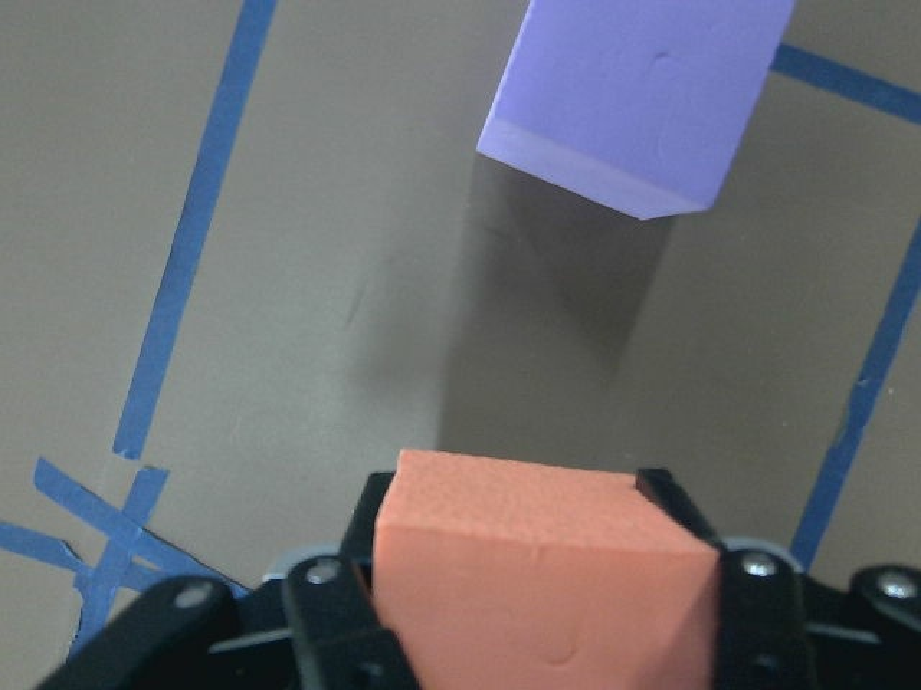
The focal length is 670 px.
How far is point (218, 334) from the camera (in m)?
0.234
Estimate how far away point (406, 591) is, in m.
0.106
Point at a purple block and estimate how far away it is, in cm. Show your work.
Location: (635, 89)
Endpoints: (520, 33), (747, 121)
Size in pixels = √((747 − 520)² + (121 − 33)²) = 243 px
Actual size ≈ 6.2 cm
Depth = focal length × actual size ÷ size in pixels = 670 × 6.2 ÷ 243 = 17.1 cm
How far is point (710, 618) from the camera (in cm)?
8.8
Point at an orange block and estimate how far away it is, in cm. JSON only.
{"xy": [540, 567], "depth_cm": 11.5}
